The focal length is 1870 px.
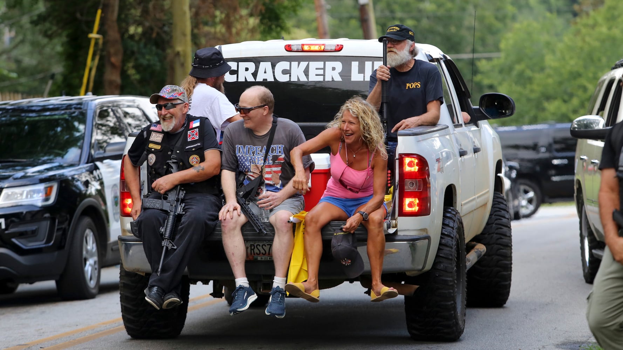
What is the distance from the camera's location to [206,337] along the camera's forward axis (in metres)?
14.2

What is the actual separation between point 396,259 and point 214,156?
5.48 feet

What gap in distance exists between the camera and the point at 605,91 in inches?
778

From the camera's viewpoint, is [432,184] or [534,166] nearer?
[432,184]

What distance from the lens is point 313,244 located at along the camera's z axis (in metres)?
11.7

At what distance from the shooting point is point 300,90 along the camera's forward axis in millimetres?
14641

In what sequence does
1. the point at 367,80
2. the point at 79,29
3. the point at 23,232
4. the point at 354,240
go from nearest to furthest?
1. the point at 354,240
2. the point at 367,80
3. the point at 23,232
4. the point at 79,29

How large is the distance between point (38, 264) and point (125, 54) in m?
26.6

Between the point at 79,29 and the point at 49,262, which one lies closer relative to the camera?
the point at 49,262

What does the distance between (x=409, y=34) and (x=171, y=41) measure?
3048cm

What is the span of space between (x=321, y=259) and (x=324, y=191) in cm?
80

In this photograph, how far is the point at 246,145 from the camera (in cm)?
1256

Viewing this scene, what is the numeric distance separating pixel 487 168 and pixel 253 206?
464cm

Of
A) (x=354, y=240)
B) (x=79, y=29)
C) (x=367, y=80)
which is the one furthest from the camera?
(x=79, y=29)

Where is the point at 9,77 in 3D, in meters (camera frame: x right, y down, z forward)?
(-10.30, -3.34, 63.69)

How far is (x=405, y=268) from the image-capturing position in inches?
460

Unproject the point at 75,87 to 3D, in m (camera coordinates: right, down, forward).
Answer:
(-5.78, -2.14, 45.81)

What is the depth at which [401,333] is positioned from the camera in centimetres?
1410

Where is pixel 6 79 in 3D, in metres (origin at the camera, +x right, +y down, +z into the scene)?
(-10.86, -3.40, 66.62)

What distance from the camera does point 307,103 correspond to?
47.9ft

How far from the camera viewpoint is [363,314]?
55.1 ft

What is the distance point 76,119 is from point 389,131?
25.1ft

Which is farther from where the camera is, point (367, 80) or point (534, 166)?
point (534, 166)
